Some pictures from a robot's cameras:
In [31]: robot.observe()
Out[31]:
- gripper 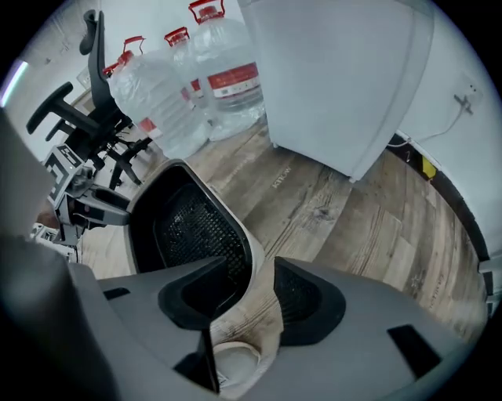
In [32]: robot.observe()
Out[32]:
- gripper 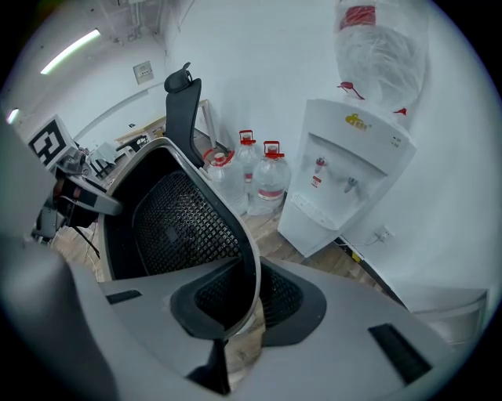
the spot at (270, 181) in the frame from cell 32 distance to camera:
0.767 meters
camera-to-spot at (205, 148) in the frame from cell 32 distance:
1.727 meters
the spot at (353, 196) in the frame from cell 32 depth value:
0.296 meters
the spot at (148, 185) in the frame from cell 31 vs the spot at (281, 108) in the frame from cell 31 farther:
the spot at (281, 108) in the frame from cell 31
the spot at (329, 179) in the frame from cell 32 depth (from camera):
0.348 meters
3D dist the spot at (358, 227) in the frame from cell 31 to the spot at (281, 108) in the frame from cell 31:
0.352 meters
